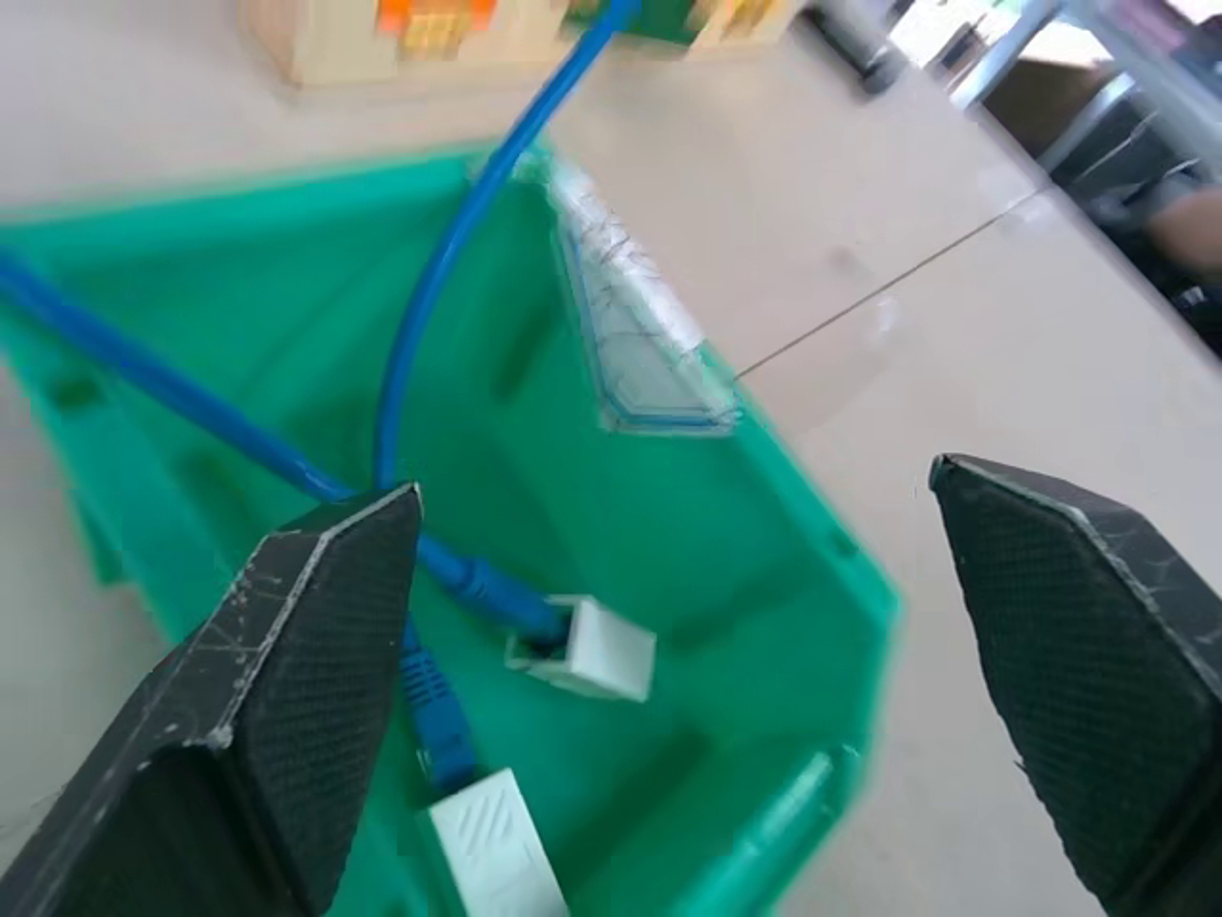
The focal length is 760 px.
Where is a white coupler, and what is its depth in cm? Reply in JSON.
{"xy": [583, 648], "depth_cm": 18.5}
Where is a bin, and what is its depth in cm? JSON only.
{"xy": [764, 518], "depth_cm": 16.9}
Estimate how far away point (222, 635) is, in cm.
6.3
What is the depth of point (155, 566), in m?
0.110
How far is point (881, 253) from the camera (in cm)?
42.5
